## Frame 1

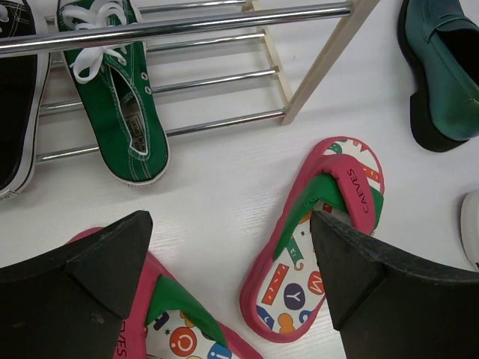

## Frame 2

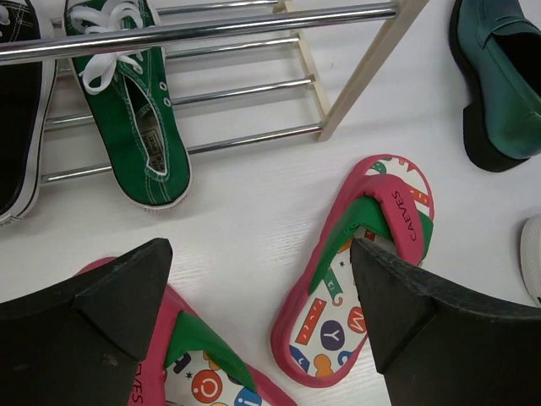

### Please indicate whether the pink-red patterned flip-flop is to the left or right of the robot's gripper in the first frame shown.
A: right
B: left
A

